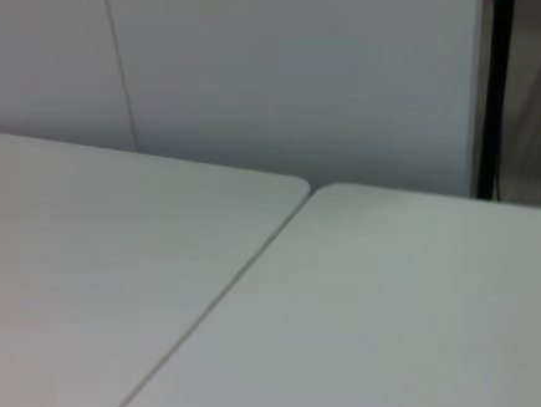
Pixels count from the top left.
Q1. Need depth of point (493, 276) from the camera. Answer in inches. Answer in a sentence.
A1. That's 24 in.

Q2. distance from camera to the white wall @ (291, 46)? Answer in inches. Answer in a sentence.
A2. It's about 29 in away.

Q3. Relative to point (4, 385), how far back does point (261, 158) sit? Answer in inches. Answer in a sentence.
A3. I'd say 11 in.

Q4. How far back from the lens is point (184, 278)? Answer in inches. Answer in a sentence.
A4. Its depth is about 25 in.

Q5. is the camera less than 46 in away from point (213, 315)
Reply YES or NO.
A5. YES

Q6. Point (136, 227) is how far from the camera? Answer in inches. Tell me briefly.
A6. About 28 in.

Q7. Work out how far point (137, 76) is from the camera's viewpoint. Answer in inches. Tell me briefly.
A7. Roughly 32 in from the viewpoint.

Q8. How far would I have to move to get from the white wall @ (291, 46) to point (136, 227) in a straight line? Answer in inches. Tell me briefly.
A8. Straight line: 9 in.

